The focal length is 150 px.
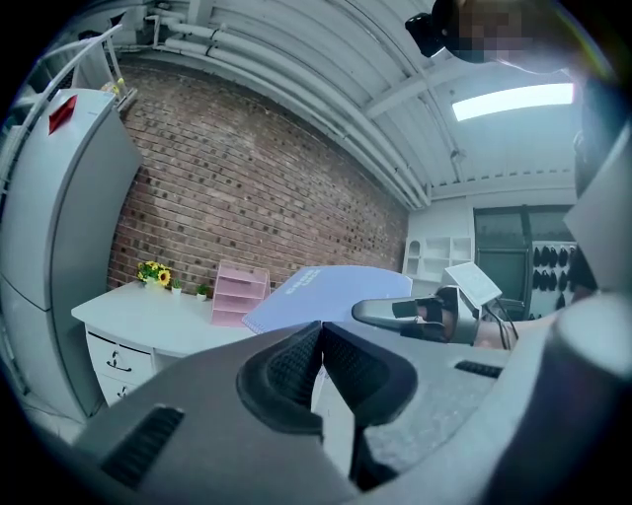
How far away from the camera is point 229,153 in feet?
2.892

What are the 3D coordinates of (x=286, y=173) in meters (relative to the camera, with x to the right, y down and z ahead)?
(-0.262, -0.644, 1.156)

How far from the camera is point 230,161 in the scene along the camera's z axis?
2.930ft

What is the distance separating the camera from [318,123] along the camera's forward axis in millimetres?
1301

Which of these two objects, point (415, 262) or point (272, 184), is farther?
point (415, 262)

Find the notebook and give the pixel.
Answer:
(326, 293)

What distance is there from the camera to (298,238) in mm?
1240

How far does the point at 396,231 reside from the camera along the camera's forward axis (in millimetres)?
2246

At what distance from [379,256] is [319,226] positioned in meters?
1.063

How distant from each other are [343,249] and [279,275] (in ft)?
2.352

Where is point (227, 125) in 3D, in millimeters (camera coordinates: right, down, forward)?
(-696, -956, 840)

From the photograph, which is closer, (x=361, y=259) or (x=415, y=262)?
(x=361, y=259)

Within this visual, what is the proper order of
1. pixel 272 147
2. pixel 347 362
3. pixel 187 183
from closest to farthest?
1. pixel 347 362
2. pixel 187 183
3. pixel 272 147

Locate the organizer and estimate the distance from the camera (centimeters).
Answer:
(239, 293), 64.5 centimeters

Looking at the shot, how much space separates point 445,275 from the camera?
0.159 m

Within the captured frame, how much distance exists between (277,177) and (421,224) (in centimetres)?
244.6

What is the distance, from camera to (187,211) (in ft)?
2.484

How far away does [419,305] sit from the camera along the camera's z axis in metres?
0.147

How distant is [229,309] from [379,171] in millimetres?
2109
